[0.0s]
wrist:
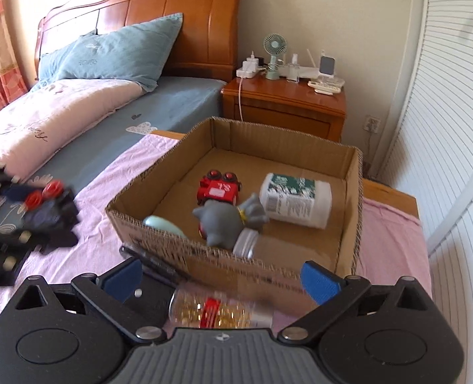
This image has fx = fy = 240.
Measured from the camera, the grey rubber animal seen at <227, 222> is 25.7 cm away.
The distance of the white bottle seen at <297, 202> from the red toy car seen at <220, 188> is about 9.6 cm.
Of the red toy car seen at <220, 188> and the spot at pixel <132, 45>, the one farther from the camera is the spot at pixel <132, 45>.
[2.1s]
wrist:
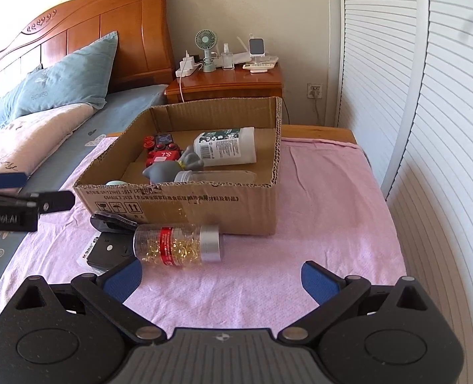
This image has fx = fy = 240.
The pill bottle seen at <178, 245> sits 23.9 cm from the camera.
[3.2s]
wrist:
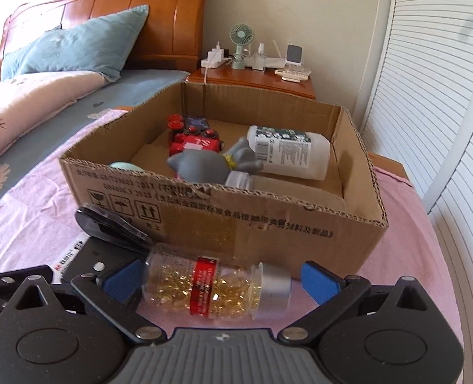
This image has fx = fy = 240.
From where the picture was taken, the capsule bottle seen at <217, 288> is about 13.9 cm away.
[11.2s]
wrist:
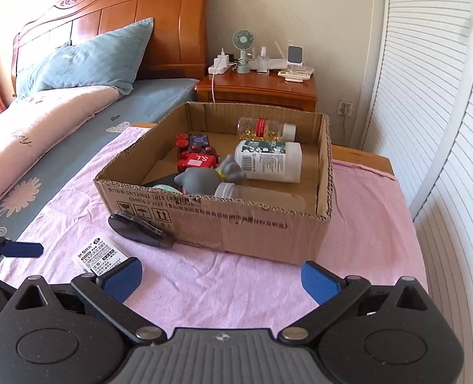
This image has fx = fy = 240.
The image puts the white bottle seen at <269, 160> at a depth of 29.8 cm.
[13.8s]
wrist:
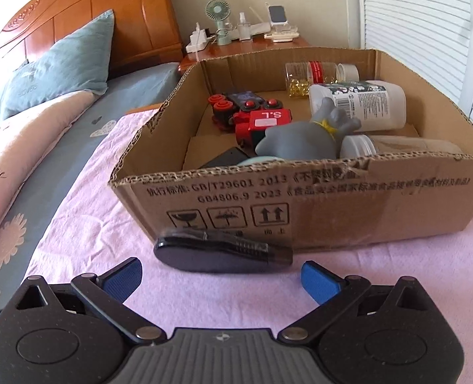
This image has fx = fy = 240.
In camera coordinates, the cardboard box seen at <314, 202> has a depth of 12.4 cm.
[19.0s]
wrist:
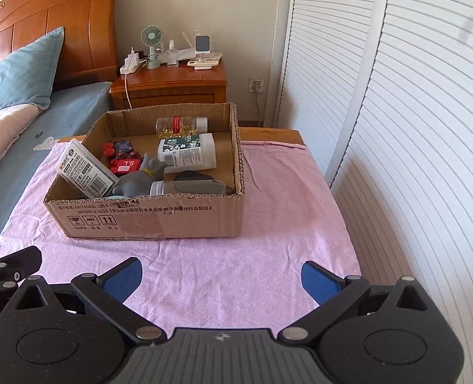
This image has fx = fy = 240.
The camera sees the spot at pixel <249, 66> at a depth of 123.8 cm.
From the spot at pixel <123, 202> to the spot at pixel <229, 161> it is 19.5 cm.
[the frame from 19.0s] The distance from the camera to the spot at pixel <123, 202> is 25.2 cm.
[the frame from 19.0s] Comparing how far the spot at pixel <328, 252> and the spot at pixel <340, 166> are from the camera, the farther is the spot at pixel <340, 166>.
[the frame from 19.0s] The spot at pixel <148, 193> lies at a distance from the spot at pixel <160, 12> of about 113.7 cm.
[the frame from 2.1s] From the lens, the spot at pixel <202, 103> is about 43.3 cm away.
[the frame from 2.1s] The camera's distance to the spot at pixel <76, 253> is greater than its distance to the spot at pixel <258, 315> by 7.1 cm.
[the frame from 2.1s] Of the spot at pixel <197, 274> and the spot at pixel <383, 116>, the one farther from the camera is the spot at pixel <383, 116>.
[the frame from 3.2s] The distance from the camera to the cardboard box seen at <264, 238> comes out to 16.1 cm.
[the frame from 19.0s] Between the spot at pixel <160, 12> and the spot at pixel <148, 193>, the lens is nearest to the spot at pixel <148, 193>.
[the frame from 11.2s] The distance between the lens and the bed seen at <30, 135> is 53.6 cm.
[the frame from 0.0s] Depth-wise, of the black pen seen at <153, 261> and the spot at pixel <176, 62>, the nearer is the black pen seen at <153, 261>.
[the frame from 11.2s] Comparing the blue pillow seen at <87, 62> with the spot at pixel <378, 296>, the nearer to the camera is the spot at pixel <378, 296>.
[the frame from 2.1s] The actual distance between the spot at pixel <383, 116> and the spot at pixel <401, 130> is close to 20.7 cm.
